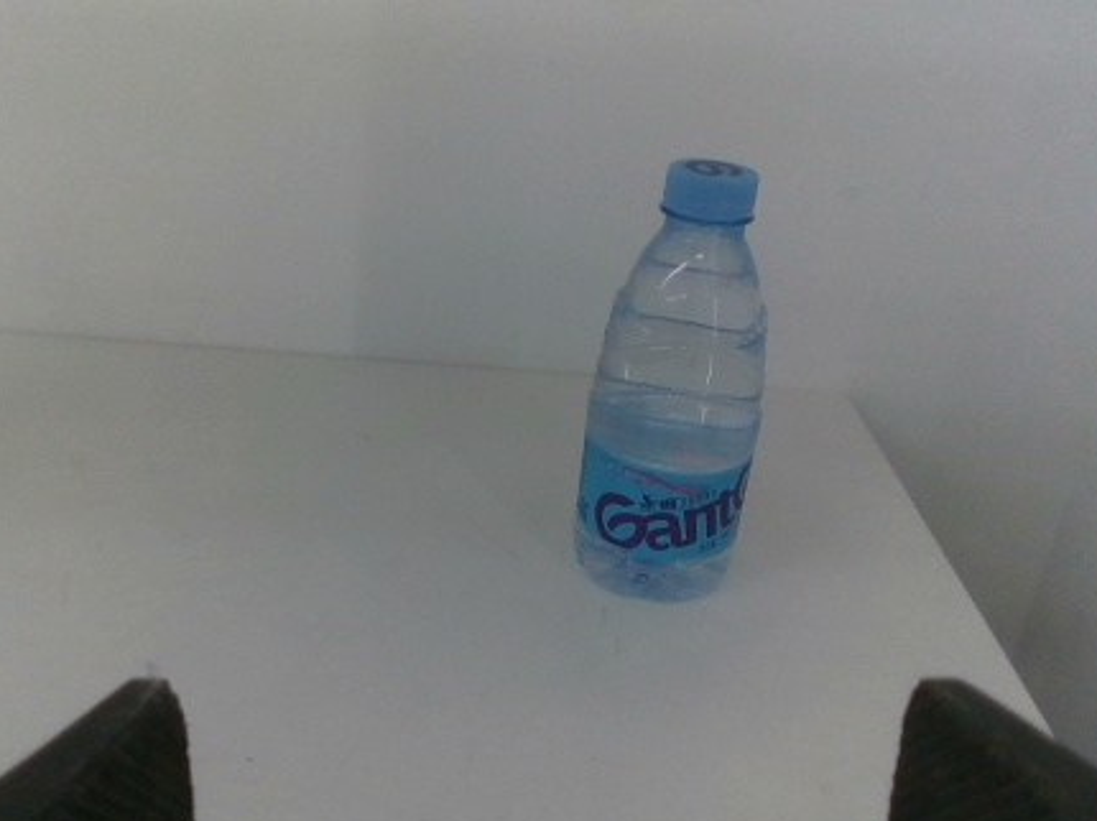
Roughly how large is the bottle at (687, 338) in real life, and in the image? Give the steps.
Actual span ≈ 16.1 cm
Endpoints: (638, 594), (722, 164)
Span in pixels = √((722 - 638)² + (594 - 164)²) = 438 px
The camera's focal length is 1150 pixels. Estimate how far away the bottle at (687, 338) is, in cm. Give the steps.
Distance from the camera = focal length × actual span / span in pixels = 1150 × 16.1 / 438 = 42.3 cm
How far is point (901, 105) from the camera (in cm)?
56.3
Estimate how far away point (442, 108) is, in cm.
56.8
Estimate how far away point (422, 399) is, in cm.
60.1
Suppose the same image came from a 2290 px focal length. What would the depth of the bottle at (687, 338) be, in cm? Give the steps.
Distance from the camera = focal length × actual span / span in pixels = 2290 × 16.1 / 438 = 84.2 cm
